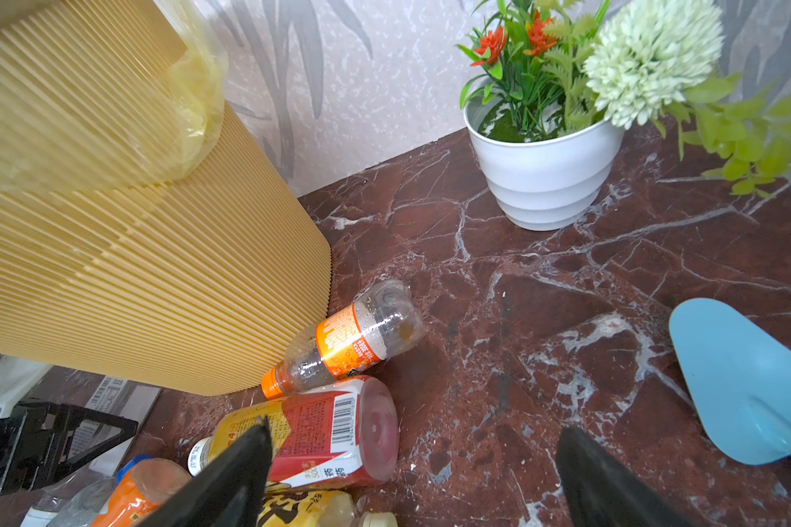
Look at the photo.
Input: The blue trowel within 550mm of the fingers' ends?
Output: yes
